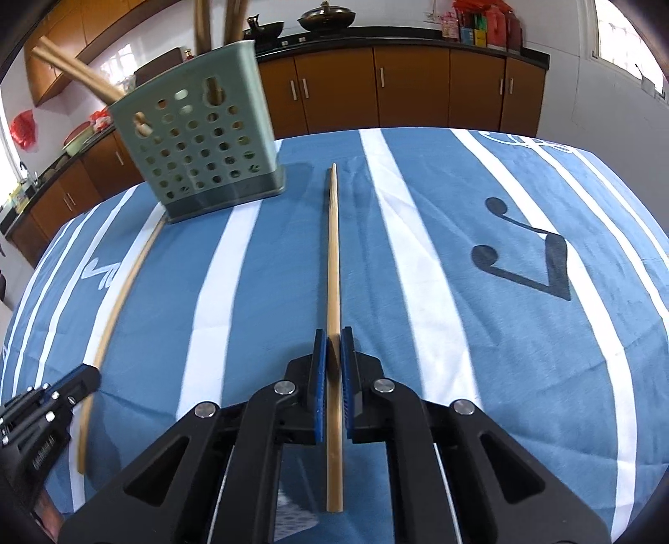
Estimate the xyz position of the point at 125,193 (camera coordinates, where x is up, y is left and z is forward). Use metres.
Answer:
(0.137, 0.366, 0.328)

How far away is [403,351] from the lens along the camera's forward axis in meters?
0.125

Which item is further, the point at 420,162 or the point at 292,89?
the point at 292,89

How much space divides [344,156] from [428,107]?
1.267m

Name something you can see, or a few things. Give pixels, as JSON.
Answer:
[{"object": "dark music note", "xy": [558, 266]}]

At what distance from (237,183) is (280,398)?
203 mm

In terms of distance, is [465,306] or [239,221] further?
[239,221]

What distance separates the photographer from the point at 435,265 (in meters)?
0.157

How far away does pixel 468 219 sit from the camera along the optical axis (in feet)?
0.595

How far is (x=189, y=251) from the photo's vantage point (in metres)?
0.198

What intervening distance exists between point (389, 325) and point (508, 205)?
16.4 centimetres

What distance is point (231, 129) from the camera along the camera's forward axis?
0.174m

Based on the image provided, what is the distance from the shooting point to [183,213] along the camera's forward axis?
8.99 inches

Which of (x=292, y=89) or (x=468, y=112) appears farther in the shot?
(x=468, y=112)

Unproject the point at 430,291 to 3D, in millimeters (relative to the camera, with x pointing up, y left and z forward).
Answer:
(-12, -57, 145)

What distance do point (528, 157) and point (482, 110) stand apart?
132.8 centimetres

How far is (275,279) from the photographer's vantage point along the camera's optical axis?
16.5 centimetres

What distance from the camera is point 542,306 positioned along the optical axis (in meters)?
0.124
